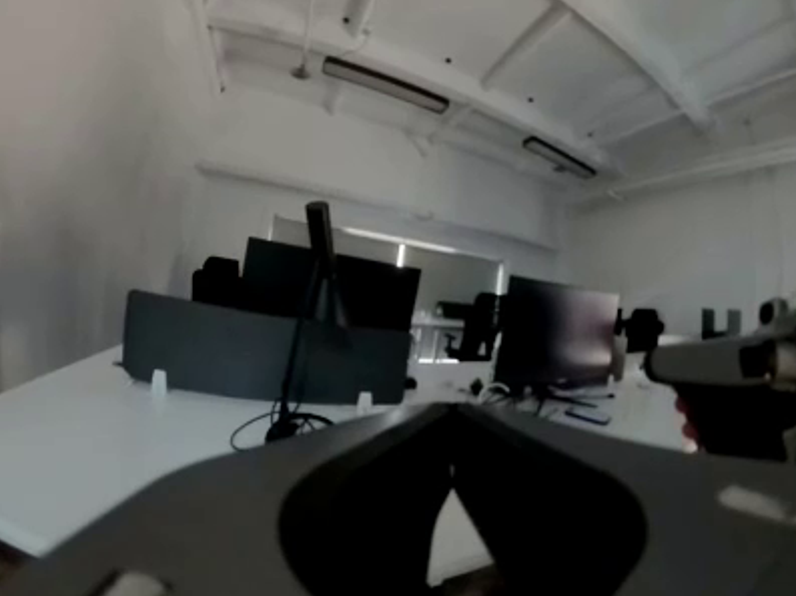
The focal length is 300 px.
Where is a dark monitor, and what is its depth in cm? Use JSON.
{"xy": [558, 332], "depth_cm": 106.0}
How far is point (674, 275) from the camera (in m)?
3.342
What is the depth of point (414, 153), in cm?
414.9
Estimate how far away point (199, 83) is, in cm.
227.1
